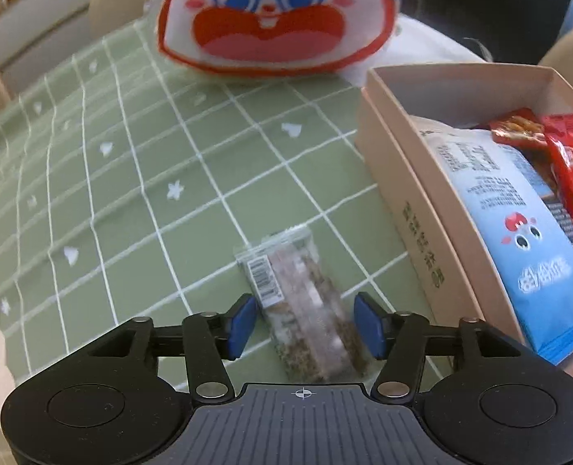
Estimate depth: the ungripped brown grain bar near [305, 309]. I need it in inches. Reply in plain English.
The ungripped brown grain bar near [305, 309] lies at roughly 6.0 in from the camera.

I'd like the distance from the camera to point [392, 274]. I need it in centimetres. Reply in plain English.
The depth of point [392, 274] is 16.9 cm.

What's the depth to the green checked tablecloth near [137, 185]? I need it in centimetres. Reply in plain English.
Looking through the camera, the green checked tablecloth near [137, 185] is about 21.8 cm away.

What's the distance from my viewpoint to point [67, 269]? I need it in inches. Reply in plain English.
The range from the camera to point [67, 269] is 7.5 in.

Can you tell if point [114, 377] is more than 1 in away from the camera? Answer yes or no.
Yes.

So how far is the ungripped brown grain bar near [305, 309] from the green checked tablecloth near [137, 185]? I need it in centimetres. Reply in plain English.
Between the ungripped brown grain bar near [305, 309] and the green checked tablecloth near [137, 185], the distance is 16.0 cm.

